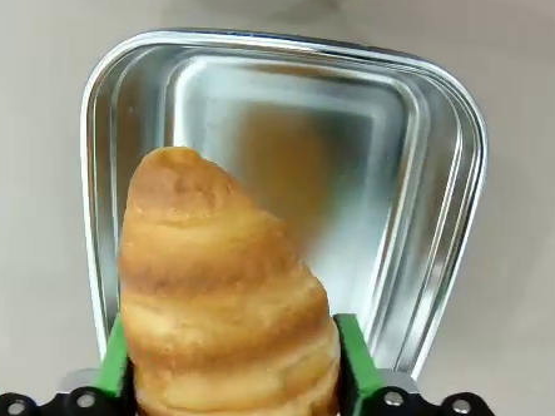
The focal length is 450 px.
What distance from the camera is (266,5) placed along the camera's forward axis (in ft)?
0.533

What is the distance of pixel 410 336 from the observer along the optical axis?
0.161 metres

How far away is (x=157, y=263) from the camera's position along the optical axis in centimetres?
9.9

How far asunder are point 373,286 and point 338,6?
0.121 metres

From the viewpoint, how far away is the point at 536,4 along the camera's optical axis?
148mm

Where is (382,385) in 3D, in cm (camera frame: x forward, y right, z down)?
(10.1, 2.5, 4.2)

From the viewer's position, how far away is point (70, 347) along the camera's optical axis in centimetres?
26.3

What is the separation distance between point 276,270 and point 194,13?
115mm

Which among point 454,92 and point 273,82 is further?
point 273,82

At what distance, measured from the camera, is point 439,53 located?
16.2 cm

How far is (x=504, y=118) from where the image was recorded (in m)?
0.170

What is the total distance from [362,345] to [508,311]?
136 mm

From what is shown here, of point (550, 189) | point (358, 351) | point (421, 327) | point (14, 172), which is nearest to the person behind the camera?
point (358, 351)

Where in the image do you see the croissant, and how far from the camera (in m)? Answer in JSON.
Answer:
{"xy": [223, 308], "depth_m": 0.097}

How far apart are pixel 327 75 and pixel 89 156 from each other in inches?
3.62

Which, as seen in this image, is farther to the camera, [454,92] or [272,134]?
[272,134]

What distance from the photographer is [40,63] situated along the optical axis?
0.599 ft

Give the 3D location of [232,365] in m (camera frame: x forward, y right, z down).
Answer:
(0.096, -0.010, 0.035)
